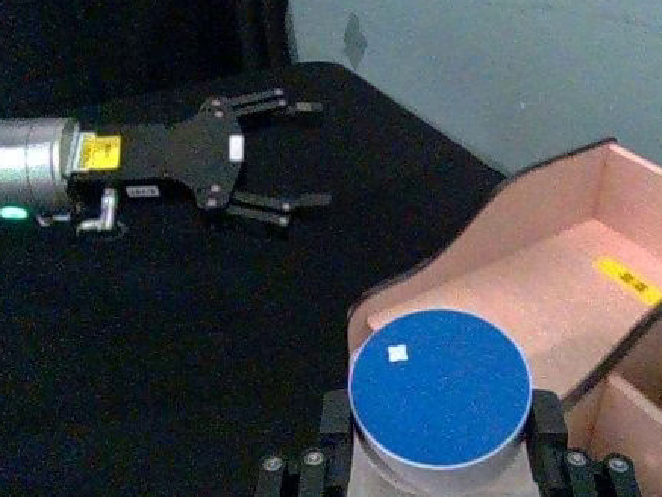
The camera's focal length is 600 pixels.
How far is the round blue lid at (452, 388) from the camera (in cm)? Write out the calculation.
True size ≈ 4.5 cm
Edges: (349, 388), (530, 388)
Size in the image = 530 - 349 = 181 px
Depth = focal length × true size / size in the image = 600 × 4.5 / 181 = 14.9 cm
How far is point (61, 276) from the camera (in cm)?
47.7
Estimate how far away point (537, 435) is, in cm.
14.4
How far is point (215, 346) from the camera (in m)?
0.415
